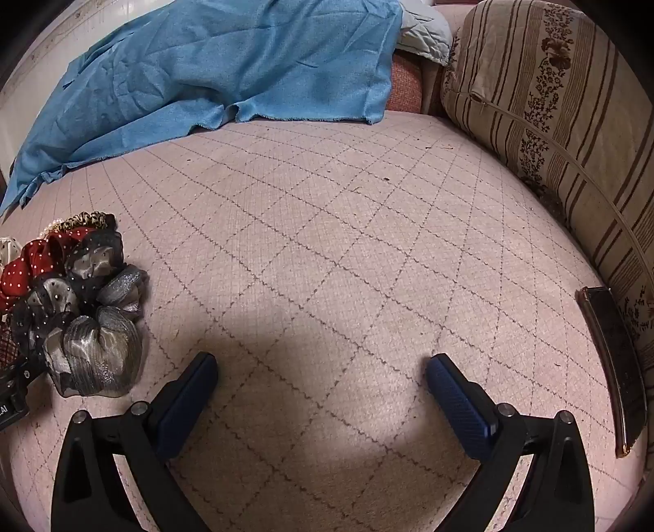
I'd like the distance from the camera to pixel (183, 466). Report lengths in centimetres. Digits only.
7.4
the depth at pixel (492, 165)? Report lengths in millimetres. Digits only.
263
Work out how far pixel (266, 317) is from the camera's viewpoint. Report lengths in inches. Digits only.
4.8
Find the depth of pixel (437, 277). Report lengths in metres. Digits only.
0.139
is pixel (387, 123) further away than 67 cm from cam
no
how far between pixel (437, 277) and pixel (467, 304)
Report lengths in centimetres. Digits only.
2.4
